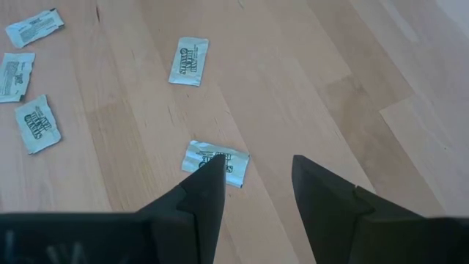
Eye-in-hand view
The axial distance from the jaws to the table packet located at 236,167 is 10.9 cm.
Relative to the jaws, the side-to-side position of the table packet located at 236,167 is 0.9 cm to the left.
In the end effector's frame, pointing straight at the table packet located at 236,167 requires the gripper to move down.
